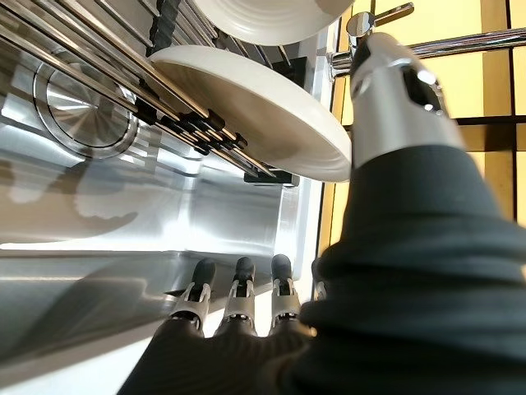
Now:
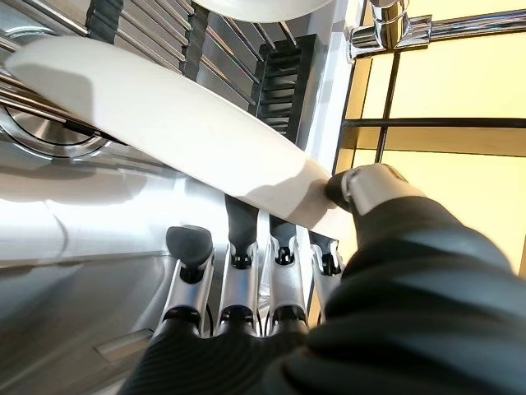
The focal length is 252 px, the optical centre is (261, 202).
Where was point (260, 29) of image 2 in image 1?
[261, 51]
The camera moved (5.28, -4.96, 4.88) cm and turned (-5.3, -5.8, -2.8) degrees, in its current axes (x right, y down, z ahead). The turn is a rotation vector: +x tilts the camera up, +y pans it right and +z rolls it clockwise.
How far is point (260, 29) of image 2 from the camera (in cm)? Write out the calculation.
Same point in image 1: (261, 51)
Lens distortion: small
With the camera's turn undone = (261, 51) rotated by (5.3, 5.8, 2.8) degrees = (296, 17)
Shift in x = 296 - 260 = 36 px
Pixels from centre = 296 - 261 = 35 px
Depth = (focal length * move right - pixels from centre * move ahead) / shift = (252 * 5.28 - 35 * 4.88) / 36 = (1330.56 - 170.8) / 36 = 1159.76 / 36 = 32.2 cm
